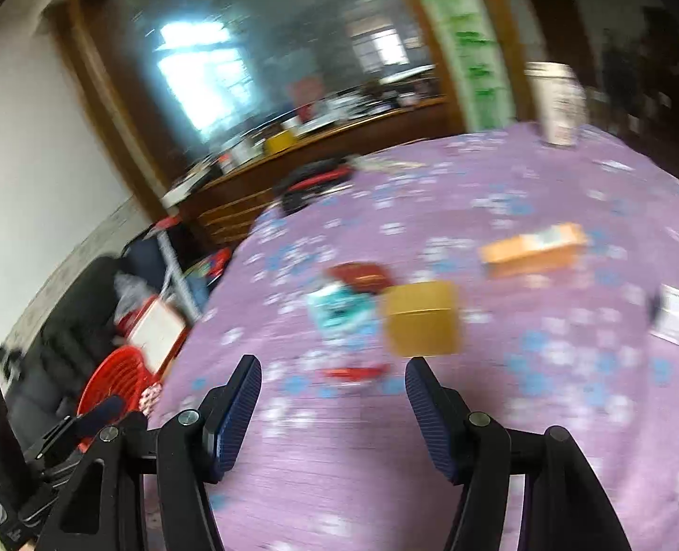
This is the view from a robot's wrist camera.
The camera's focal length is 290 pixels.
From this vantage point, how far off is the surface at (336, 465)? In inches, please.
Approximately 7.5 in
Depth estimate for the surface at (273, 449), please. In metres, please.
Approximately 0.218 m
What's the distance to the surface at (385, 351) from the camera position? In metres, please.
Approximately 0.261 m
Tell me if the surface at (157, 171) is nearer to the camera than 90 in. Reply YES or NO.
YES
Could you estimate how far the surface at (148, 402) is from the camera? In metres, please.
Approximately 0.310 m
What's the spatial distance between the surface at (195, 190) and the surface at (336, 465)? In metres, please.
Approximately 1.140 m
